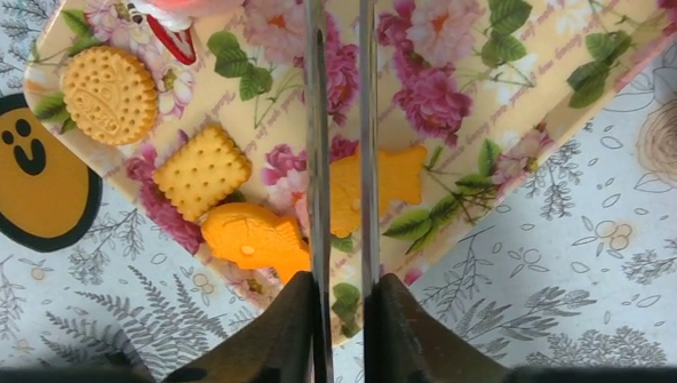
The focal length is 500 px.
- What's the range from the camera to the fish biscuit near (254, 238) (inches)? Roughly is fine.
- Estimated at 10in.
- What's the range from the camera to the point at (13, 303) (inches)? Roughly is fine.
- Estimated at 12in.
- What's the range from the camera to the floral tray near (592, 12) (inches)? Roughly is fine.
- Estimated at 8in.
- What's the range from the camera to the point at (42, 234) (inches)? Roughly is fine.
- Estimated at 11in.
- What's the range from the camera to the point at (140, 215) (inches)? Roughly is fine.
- Estimated at 11in.
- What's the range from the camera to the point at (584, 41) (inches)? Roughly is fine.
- Estimated at 8in.
